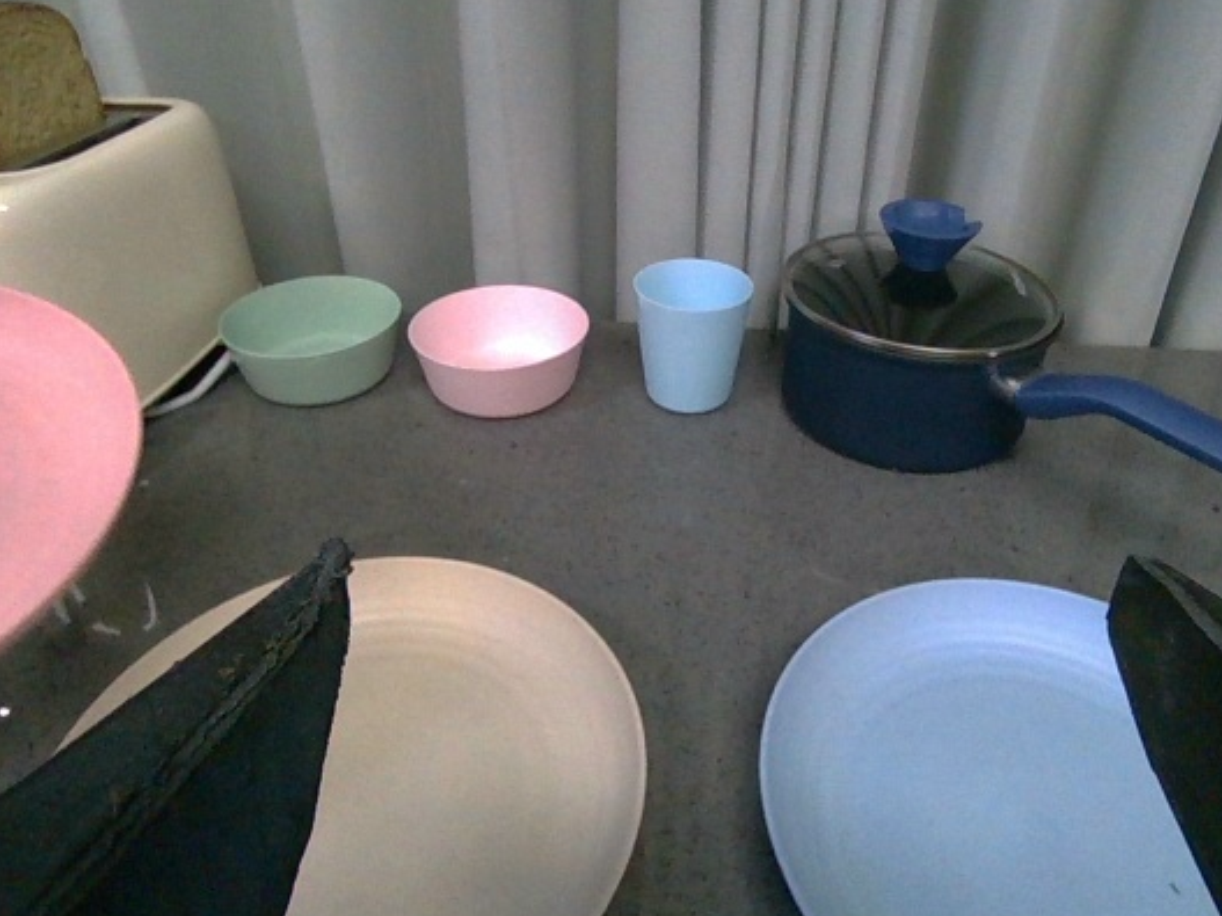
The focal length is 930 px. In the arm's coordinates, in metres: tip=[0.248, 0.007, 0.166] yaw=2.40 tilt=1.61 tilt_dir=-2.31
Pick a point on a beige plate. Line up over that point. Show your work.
Beige plate: at (485, 738)
Going straight down, the gripper lands: below the image
Gap right in the image: about -0.078 m
Gap up in the image: about 0.182 m
Image right, in the arm's axes = (cos(yaw), sin(yaw)) = (cos(2.40), sin(2.40)) = (-0.737, 0.675)
Image up, in the arm's axes = (-sin(yaw), cos(yaw)) = (-0.675, -0.737)
Move = gap right * image right + gap up * image up = -0.078 * (-0.737, 0.675) + 0.182 * (-0.675, -0.737) = (-0.065, -0.187) m
Goal = tip + move = (0.248, 0.007) + (-0.065, -0.187) = (0.183, -0.180) m
Length of the move = sqrt((-0.065)^2 + (-0.187)^2) = 0.198 m
Lined up to begin with (within 0.02 m)? 0.198 >= 0.02, so no
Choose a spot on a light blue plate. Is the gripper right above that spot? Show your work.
Light blue plate: at (982, 761)
Going straight down, the gripper lands: below the image
Gap right in the image: about 0.124 m
Gap up in the image: about 0.180 m
Image right, in the arm's axes = (cos(yaw), sin(yaw)) = (cos(2.40), sin(2.40)) = (-0.737, 0.675)
Image up, in the arm's axes = (-sin(yaw), cos(yaw)) = (-0.675, -0.737)
Move = gap right * image right + gap up * image up = 0.124 * (-0.737, 0.675) + 0.180 * (-0.675, -0.737) = (-0.213, -0.049) m
Goal = tip + move = (0.248, 0.007) + (-0.213, -0.049) = (0.035, -0.042) m
Length of the move = sqrt((-0.213)^2 + (-0.049)^2) = 0.219 m
Lined up (within 0.02 m)? 0.219 >= 0.02, so no
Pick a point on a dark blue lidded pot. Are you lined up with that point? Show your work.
Dark blue lidded pot: at (926, 353)
Going straight down, the gripper lands: below the image
Gap right in the image: about 0.139 m
Gap up in the image: about 0.370 m
Image right, in the arm's axes = (cos(yaw), sin(yaw)) = (cos(2.40), sin(2.40)) = (-0.737, 0.675)
Image up, in the arm's axes = (-sin(yaw), cos(yaw)) = (-0.675, -0.737)
Move = gap right * image right + gap up * image up = 0.139 * (-0.737, 0.675) + 0.370 * (-0.675, -0.737) = (-0.352, -0.179) m
Goal = tip + move = (0.248, 0.007) + (-0.352, -0.179) = (-0.104, -0.172) m
Length of the move = sqrt((-0.352)^2 + (-0.179)^2) = 0.395 m
Lined up (within 0.02 m)? 0.395 >= 0.02, so no
